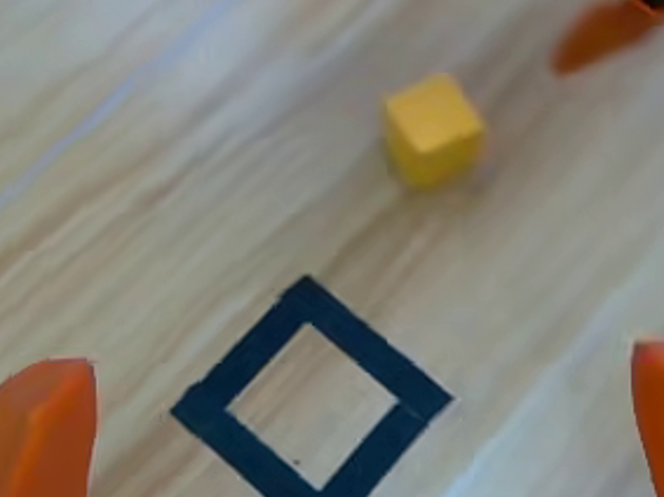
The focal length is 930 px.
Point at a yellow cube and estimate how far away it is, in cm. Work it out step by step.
Pixel: (435, 127)
Edge pixels: (410, 87), (455, 177)
Size in the image = sqrt((455 - 410)**2 + (177 - 87)**2) = 101 px
Real size ~ 5.5 cm
Depth = focal length * real size / size in the image = 930 * 5.5 / 101 = 50.6 cm
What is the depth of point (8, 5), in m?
0.552
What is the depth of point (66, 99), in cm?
52.9
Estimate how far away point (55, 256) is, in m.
0.496
